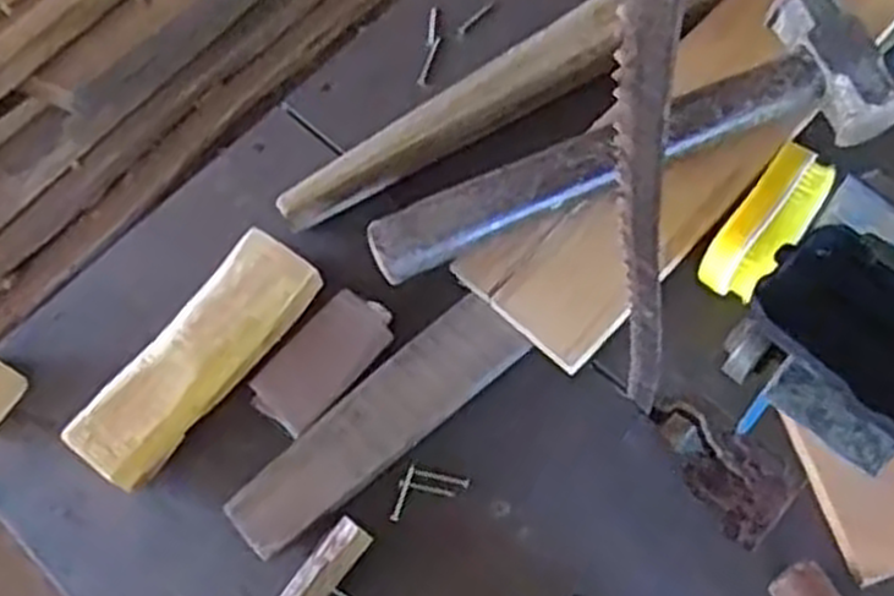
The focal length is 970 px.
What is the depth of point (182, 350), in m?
0.595
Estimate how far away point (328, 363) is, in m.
0.628
